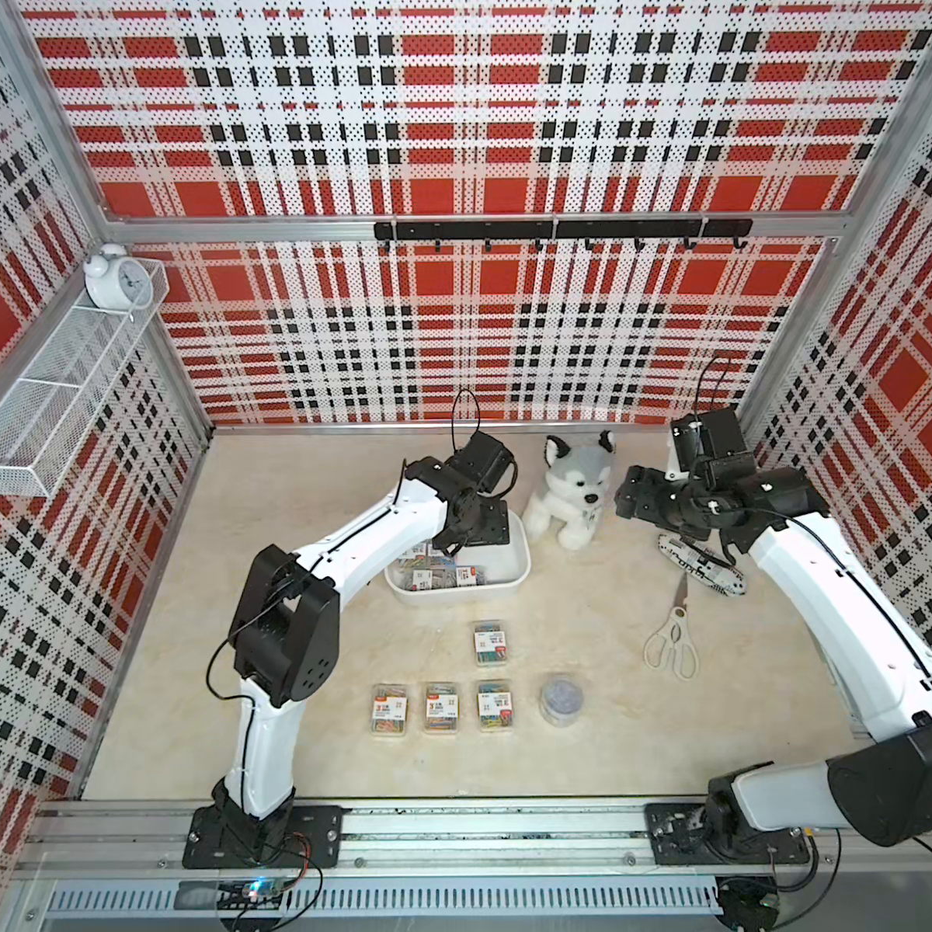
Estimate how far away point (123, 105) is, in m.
0.80
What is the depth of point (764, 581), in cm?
99.4
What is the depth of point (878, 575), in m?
0.89
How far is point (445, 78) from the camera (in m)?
0.77
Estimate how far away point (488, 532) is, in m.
0.82
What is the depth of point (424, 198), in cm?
90.3
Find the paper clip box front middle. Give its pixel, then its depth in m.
(391, 700), 0.847 m
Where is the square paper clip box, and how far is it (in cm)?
(495, 700), 84.4 cm
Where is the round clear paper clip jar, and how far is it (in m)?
(560, 700), 0.842 m
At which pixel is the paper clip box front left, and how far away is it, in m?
(442, 699), 0.846 m
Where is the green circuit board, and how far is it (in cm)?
(266, 891), 70.2 cm
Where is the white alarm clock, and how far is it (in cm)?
(114, 279), 81.0 cm
